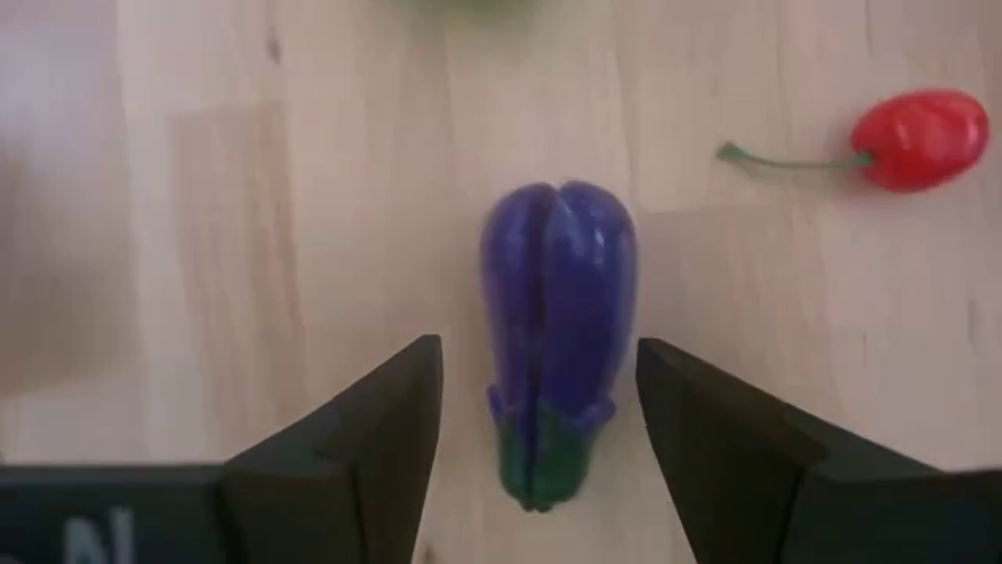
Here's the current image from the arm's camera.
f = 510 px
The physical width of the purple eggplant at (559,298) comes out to 3.0 centimeters.
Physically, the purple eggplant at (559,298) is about 7.0 centimeters in length.
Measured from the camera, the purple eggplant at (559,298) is 10.5 centimeters away.
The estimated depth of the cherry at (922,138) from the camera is 11.4 centimeters.
